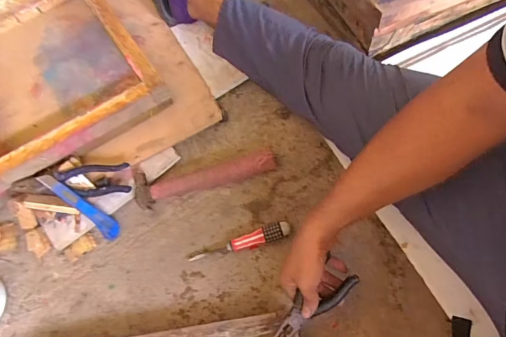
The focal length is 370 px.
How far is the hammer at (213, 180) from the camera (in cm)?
70.2
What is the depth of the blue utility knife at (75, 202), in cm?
67.3
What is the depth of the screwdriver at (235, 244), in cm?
65.0
